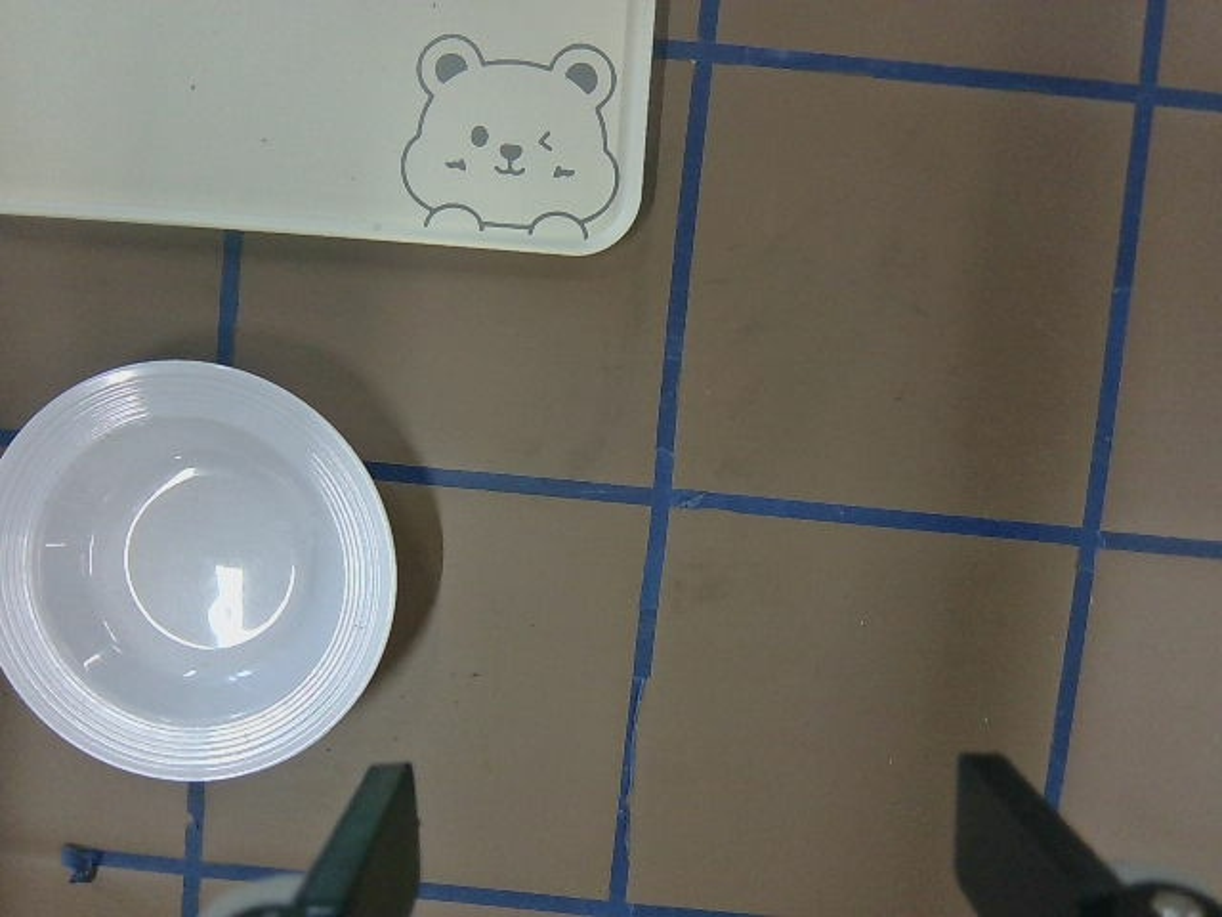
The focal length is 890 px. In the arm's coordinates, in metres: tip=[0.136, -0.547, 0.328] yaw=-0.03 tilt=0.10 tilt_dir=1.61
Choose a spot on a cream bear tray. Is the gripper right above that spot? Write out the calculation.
Cream bear tray: pixel (447, 123)
Spot straight below the gripper: (643, 555)
Gap right in the picture ≈ -0.100 m
Gap up in the picture ≈ 0.236 m
Picture right, in the arm's axes = (cos(yaw), sin(yaw)) = (cos(-0.03), sin(-0.03)) = (1.000, -0.030)
Picture up, in the arm's axes = (-sin(yaw), cos(yaw)) = (0.030, 1.000)
Move = gap right × picture right + gap up × picture up = -0.100 × (1.000, -0.030) + 0.236 × (0.030, 1.000) = (-0.093, 0.239) m
Target = tip + move = (0.136, -0.547) + (-0.093, 0.239) = (0.043, -0.308) m
Distance to move = √((-0.093)² + 0.239²) = 0.256 m
Lined up (within 0.02 m)? 0.256 ≥ 0.02, so no
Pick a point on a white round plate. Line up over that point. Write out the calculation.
White round plate: pixel (197, 549)
Spot straight below the gripper: (643, 555)
Gap right in the picture ≈ -0.247 m
Gap up in the picture ≈ 0.010 m
Picture right, in the arm's axes = (cos(yaw), sin(yaw)) = (cos(-0.03), sin(-0.03)) = (1.000, -0.030)
Picture up, in the arm's axes = (-sin(yaw), cos(yaw)) = (0.030, 1.000)
Move = gap right × picture right + gap up × picture up = -0.247 × (1.000, -0.030) + 0.010 × (0.030, 1.000) = (-0.247, 0.017) m
Target = tip + move = (0.136, -0.547) + (-0.247, 0.017) = (-0.111, -0.530) m
Distance to move = √((-0.247)² + 0.017²) = 0.248 m
Already lined up (within 0.02 m)? 0.248 ≥ 0.02, so no
